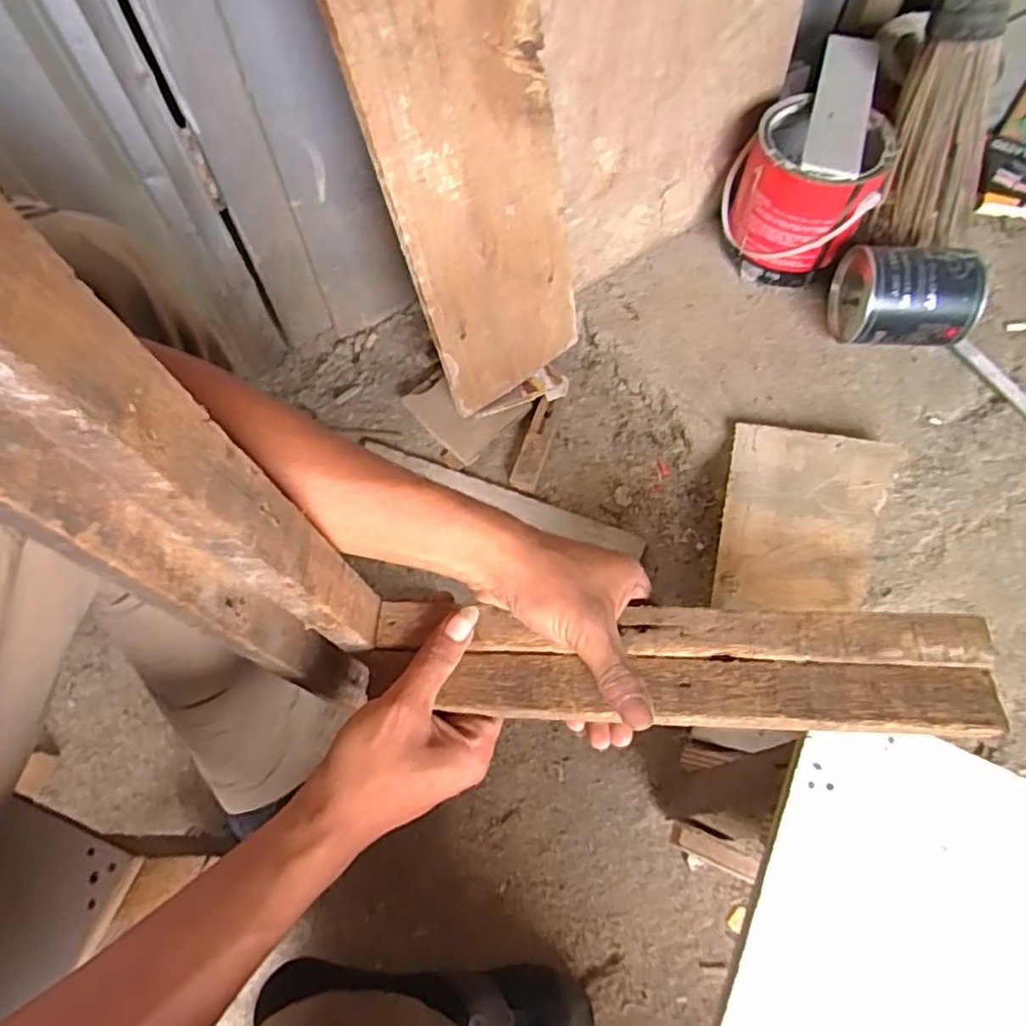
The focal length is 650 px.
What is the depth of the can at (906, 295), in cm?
77.4
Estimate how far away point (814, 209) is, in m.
0.733
